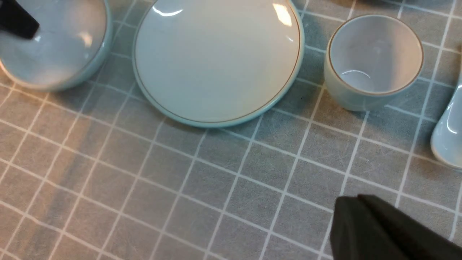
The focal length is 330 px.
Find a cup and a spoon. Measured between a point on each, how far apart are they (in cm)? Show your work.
Cup: at (374, 53), depth ~ 30.6 cm
Spoon: at (446, 136), depth ~ 30.1 cm
Gap in the image plane ~ 10.0 cm
Depth gap = 30.6 - 30.1 = 0.5 cm
Straight-line distance = sqrt(gap in the image plane**2 + depth gap**2) = sqrt(10.0**2 + 0.5**2) = 10.0 cm
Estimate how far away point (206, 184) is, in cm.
32.7
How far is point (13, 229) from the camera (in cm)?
33.9
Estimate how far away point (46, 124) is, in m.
0.367
